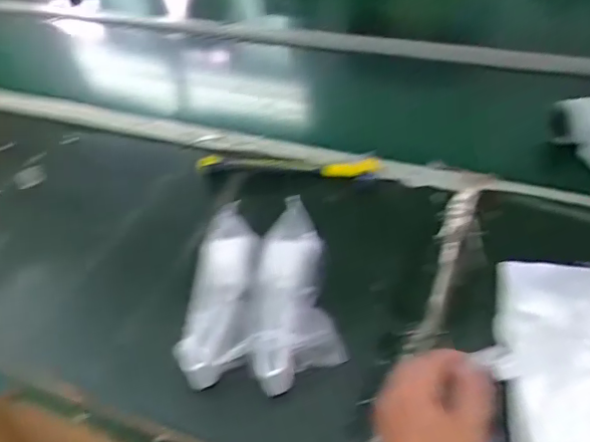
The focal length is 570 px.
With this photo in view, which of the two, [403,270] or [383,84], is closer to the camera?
[403,270]

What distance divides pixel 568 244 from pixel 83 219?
0.700 metres

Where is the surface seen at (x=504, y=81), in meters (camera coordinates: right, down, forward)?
(0.404, -0.268, 1.094)

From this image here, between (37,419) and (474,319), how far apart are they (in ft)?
1.959

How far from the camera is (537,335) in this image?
0.532 meters

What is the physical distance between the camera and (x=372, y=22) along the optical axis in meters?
1.529

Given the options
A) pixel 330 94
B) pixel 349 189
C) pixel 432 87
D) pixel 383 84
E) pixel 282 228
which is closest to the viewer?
pixel 282 228

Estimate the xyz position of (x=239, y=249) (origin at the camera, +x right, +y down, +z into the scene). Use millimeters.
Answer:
(-58, 30, 591)

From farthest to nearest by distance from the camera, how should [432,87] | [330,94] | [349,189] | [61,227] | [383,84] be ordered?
[330,94]
[383,84]
[432,87]
[61,227]
[349,189]

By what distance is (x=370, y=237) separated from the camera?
0.688 meters

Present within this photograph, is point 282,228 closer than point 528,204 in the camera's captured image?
Yes

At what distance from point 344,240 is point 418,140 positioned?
0.724 m

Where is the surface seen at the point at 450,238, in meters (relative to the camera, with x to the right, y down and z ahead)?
(0.176, 0.020, 0.643)

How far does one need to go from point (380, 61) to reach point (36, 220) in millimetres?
1004

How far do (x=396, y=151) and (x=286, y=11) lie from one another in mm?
547

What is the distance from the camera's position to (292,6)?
5.349 feet

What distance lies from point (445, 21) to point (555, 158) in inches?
26.99

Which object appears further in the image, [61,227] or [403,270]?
[61,227]

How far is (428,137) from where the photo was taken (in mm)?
1327

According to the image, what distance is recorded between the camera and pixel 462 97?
121.7 cm

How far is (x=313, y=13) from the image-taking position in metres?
1.611

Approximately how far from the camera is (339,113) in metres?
1.727

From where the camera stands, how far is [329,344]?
54.6 centimetres
